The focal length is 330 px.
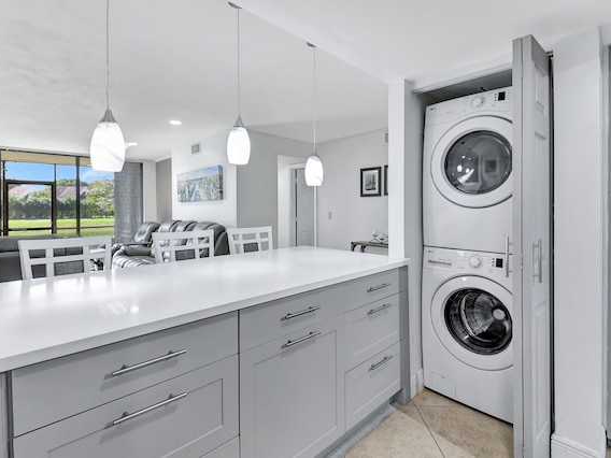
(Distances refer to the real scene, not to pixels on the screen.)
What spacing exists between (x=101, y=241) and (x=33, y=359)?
1.43 meters

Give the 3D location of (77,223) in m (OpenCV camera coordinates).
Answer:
(-4.83, -0.13, 6.97)

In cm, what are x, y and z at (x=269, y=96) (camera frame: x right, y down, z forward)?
(-37, -136, 339)

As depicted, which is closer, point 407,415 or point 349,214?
point 407,415

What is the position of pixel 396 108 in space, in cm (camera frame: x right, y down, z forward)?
(63, -84, 230)

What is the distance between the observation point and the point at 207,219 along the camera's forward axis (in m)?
5.54

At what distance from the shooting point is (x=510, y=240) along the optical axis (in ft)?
6.13

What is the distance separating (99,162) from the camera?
1.54 m

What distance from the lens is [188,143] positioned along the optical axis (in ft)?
19.1

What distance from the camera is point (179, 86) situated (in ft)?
10.2

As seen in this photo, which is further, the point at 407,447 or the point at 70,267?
the point at 70,267

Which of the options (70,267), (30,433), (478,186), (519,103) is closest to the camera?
(30,433)

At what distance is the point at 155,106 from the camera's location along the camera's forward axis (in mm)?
3770

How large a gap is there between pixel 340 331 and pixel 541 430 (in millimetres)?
1073

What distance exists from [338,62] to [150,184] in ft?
21.5

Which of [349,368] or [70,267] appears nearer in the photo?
[349,368]

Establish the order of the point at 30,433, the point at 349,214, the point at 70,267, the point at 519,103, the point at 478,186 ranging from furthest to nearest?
the point at 349,214 → the point at 70,267 → the point at 478,186 → the point at 519,103 → the point at 30,433

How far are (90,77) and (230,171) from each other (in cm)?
215

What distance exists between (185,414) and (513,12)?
2122mm

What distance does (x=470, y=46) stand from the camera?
71.9 inches

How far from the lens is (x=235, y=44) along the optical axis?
2.29m

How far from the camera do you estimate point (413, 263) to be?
7.52ft

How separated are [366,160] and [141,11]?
3.73 metres
